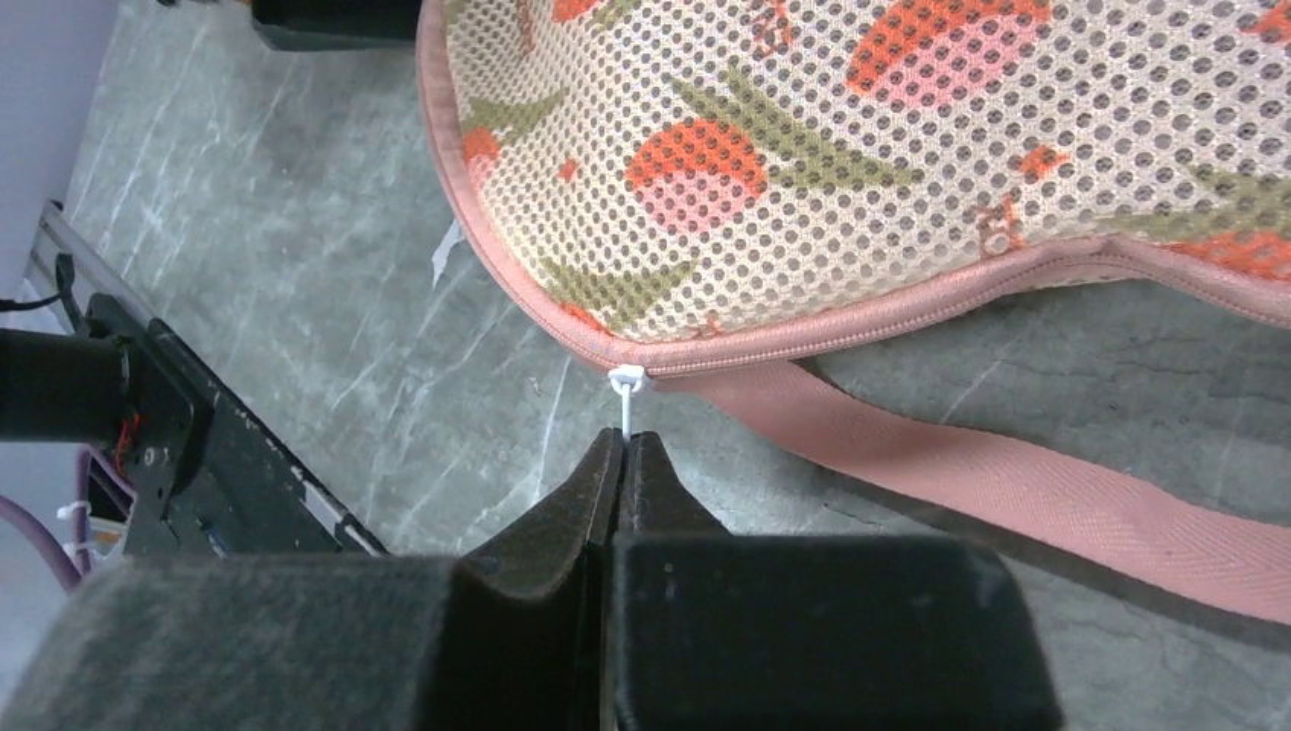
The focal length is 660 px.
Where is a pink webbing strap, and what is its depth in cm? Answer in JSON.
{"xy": [1189, 549], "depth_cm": 12.2}
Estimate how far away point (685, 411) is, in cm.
19.1
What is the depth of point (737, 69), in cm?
14.0
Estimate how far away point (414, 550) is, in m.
0.25
